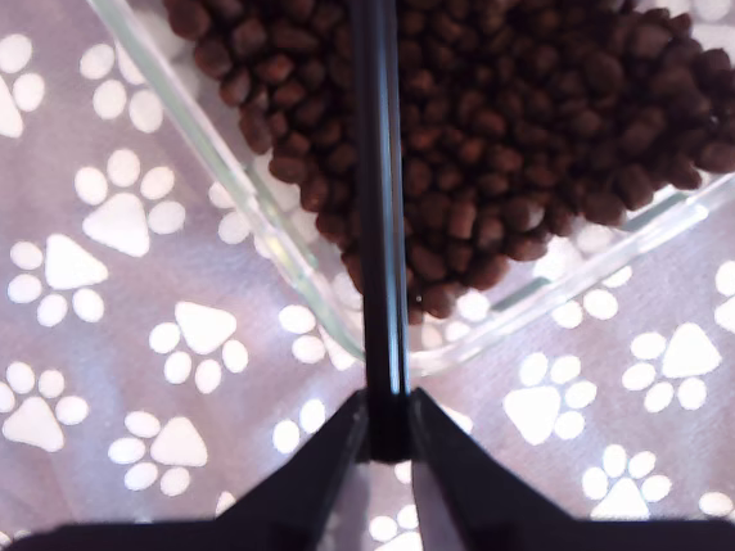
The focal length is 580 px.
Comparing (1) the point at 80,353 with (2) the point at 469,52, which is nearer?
(2) the point at 469,52

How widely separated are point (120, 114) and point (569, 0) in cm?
13.1

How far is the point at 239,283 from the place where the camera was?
0.191 metres

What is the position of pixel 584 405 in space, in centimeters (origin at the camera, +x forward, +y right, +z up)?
(20.2, 7.5, -4.5)

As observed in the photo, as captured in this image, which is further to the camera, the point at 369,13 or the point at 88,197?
the point at 88,197

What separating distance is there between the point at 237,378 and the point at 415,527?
8.4 centimetres

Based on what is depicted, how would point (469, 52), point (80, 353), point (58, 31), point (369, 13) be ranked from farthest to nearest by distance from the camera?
1. point (80, 353)
2. point (58, 31)
3. point (469, 52)
4. point (369, 13)

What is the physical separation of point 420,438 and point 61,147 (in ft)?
0.479

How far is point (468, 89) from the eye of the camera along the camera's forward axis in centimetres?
14.9

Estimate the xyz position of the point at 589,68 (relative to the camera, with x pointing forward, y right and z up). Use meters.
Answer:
(0.139, 0.053, 0.049)

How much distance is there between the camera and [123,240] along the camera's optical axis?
18.7 centimetres

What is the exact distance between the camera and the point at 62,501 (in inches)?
8.11

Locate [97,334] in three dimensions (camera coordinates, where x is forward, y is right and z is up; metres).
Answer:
(0.194, -0.090, -0.020)

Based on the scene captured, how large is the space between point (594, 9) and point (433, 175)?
5.6cm

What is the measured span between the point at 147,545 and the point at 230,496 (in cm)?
16.1

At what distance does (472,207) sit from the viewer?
14.0 cm

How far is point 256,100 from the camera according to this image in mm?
137

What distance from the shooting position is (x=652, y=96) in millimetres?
136

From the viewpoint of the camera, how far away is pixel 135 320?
7.60 inches

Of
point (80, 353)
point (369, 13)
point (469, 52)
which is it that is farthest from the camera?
point (80, 353)

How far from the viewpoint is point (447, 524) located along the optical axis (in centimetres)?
8.8

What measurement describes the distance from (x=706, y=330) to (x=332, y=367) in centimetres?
12.7

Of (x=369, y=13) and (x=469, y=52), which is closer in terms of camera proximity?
(x=369, y=13)
